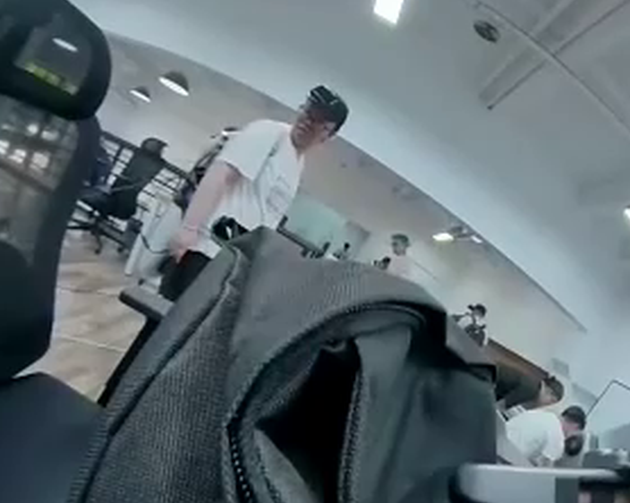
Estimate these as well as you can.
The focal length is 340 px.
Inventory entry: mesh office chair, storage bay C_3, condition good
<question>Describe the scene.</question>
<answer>This is a tilted view of a bright indoor workspace with hanging lamps and office chairs. A dark bag with an open zipper fills the foreground, and a person in a white T-shirt stands behind it. Other people are visible farther back and at the lower right.</answer>
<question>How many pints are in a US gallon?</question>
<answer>There are 8 pints in a US gallon.</answer>
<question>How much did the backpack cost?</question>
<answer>I can't tell its price from the photo.</answer>
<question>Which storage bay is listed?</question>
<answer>C_3</answer>
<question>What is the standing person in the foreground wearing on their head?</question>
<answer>A dark cap</answer>
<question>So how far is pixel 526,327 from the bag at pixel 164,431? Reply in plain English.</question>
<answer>The bag at pixel 164,431 lies at a distance from pixel 526,327 of about 5.23 m.</answer>
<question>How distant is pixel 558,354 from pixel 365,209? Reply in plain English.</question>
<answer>The distance of pixel 365,209 from pixel 558,354 is about 3.19 m.</answer>
